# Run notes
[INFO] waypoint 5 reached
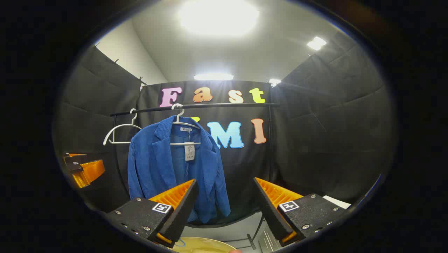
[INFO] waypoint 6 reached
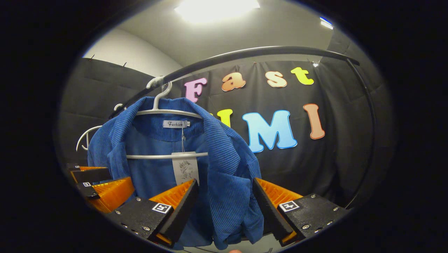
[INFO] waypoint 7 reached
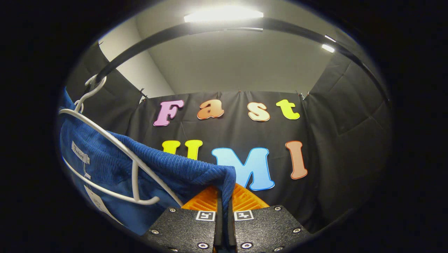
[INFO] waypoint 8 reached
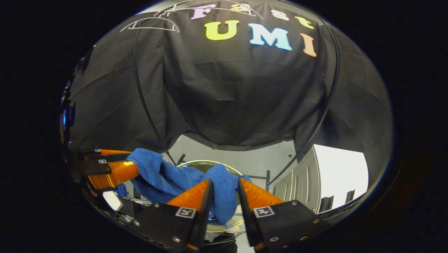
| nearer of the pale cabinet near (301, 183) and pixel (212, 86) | pale cabinet near (301, 183) |
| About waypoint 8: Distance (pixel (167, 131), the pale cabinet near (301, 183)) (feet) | 4 |
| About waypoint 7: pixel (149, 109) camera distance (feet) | 3 |
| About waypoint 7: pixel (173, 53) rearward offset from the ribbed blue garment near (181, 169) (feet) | 4 |
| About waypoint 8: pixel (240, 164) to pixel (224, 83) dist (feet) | 3 |
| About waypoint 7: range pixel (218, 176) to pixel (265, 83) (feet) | 9 |
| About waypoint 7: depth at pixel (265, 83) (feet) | 8 |
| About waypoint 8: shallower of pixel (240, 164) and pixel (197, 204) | pixel (197, 204) |
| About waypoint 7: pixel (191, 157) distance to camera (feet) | 2 |
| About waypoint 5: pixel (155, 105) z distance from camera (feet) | 4 |
